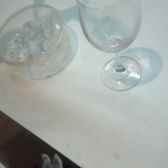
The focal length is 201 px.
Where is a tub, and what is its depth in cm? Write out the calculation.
Location: (34, 41)
Endpoints: (19, 9), (45, 78)
Size in the image = sqrt((45 - 19)**2 + (78 - 9)**2) = 74 px
True size ~ 16.2 cm
Depth = focal length * true size / size in the image = 201 * 16.2 / 74 = 44.0 cm
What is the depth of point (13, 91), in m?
0.453
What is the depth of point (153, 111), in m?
0.339
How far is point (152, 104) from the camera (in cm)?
34.5
